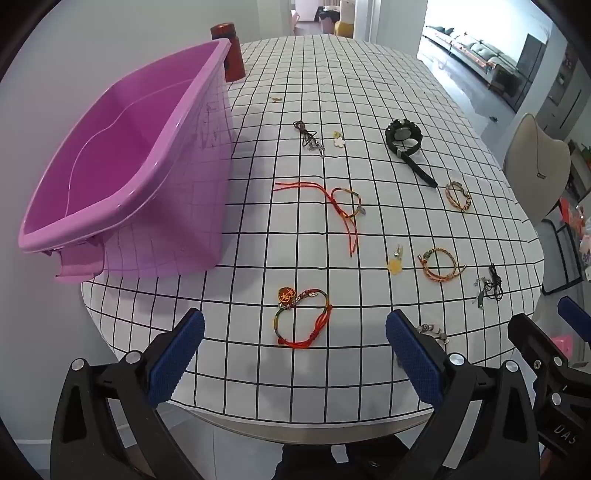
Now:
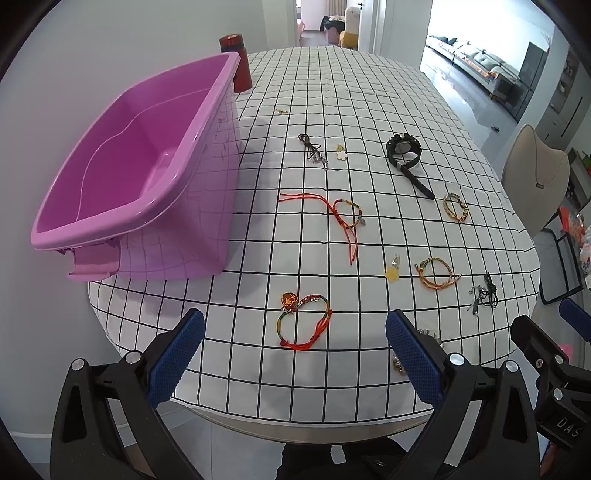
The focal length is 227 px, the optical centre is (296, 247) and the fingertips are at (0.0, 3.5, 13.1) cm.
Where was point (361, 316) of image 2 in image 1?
[363, 311]
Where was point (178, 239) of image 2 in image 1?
[167, 233]
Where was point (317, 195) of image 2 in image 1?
[314, 183]
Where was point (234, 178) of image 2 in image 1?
[226, 168]
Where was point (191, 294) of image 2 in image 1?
[184, 291]
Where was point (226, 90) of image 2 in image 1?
[214, 76]
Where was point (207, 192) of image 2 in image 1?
[197, 183]
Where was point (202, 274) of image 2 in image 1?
[194, 270]
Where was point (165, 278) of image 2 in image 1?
[157, 275]
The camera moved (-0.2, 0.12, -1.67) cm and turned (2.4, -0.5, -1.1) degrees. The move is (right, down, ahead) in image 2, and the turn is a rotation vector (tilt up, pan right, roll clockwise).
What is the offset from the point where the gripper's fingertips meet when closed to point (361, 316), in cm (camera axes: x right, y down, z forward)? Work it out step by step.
Same point in image 1: (363, 311)
Lens distortion: small
Without the rotation = (363, 311) rotated by (-2.4, 0.5, 1.1) degrees = (365, 323)
Disparity in y = 323 - 316 = 7 px, too small to triangulate
Estimated depth ≈ 26.2 cm
Right of the camera ≈ 8.1 cm
Down from the camera ≈ 8.6 cm
Offset = (right, down, depth) - fingertips = (8.1, 8.6, 26.2) - (0.0, 3.5, 13.1) = (8.1, 5.1, 13.1) cm
Is that point where the fingertips would close? no
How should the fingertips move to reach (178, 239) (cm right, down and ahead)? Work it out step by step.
Same point in image 1: (167, 233)
Lens distortion: too large to triangulate
Estimated depth ≈ 18.2 cm
Right of the camera ≈ -10.4 cm
Down from the camera ≈ -0.7 cm
Offset = (right, down, depth) - fingertips = (-10.4, -0.7, 18.2) - (0.0, 3.5, 13.1) = (-10.4, -4.2, 5.1) cm
Is that point where the fingertips would close? no
